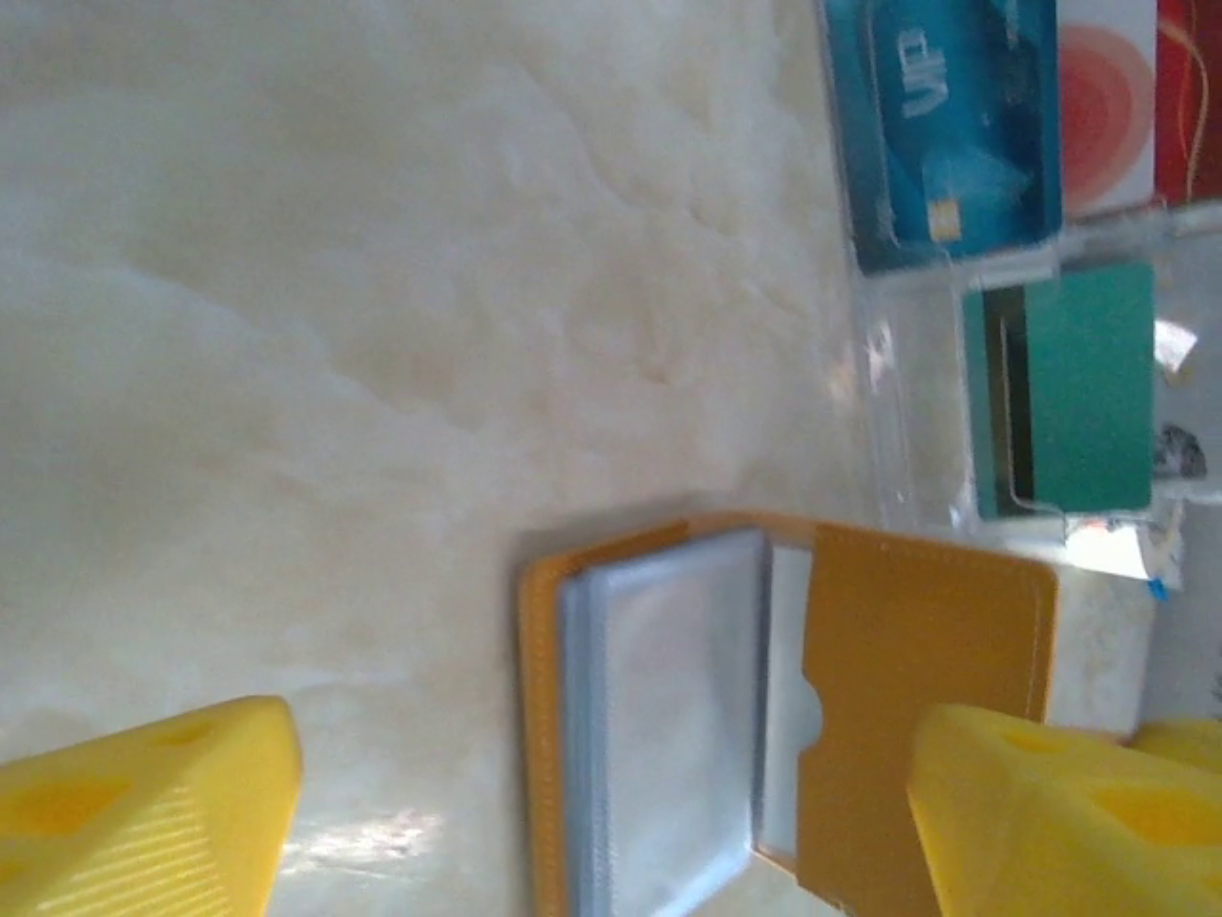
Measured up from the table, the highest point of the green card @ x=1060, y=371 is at 7.0cm.
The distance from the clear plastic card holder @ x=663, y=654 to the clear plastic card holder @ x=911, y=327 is 15.7cm.
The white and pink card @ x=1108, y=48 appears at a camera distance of 21.3cm.
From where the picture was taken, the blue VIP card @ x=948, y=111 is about 21.9cm away.
